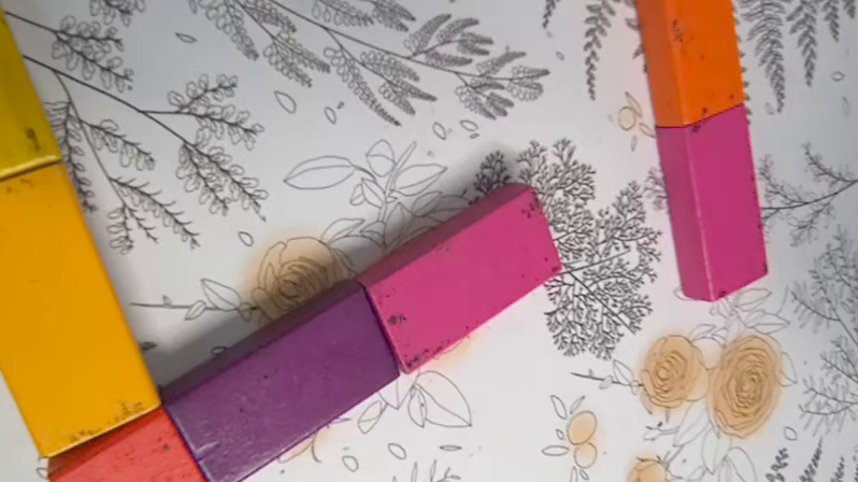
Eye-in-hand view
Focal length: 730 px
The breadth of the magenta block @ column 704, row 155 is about 3 cm.
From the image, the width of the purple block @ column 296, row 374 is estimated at 3 cm.
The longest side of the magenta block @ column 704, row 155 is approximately 6 cm.
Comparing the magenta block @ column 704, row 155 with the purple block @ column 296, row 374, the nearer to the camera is the purple block.
